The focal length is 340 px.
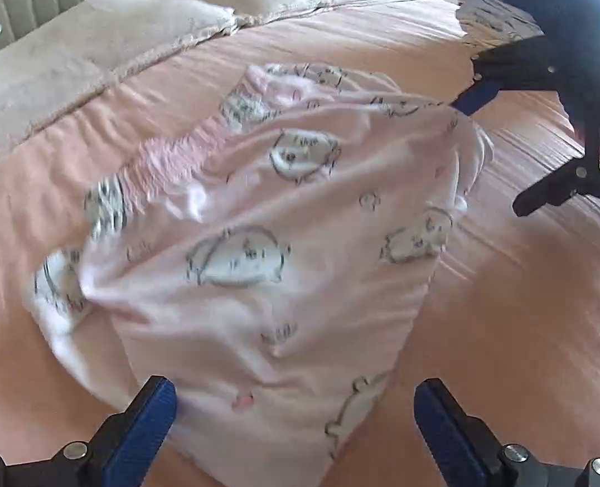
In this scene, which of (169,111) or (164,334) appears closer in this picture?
(164,334)

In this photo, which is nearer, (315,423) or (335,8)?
(315,423)

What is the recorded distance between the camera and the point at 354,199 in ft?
0.60

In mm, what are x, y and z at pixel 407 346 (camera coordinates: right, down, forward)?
(51, 48, 152)

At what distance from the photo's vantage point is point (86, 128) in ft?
0.98

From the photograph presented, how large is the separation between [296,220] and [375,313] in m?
0.06

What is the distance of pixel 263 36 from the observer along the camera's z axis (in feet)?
1.41

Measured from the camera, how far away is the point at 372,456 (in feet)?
0.40

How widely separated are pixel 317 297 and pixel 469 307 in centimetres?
8.3

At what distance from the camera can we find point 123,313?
0.492 feet

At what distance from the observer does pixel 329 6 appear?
555mm

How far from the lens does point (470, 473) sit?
6.1 centimetres

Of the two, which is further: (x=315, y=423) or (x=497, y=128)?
(x=497, y=128)

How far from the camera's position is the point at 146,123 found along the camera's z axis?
0.29 metres

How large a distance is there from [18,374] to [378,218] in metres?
0.23

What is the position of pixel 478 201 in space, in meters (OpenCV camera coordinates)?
(0.120, -0.031, 0.209)

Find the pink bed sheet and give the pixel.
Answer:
(549,324)

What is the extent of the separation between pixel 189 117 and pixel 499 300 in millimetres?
286
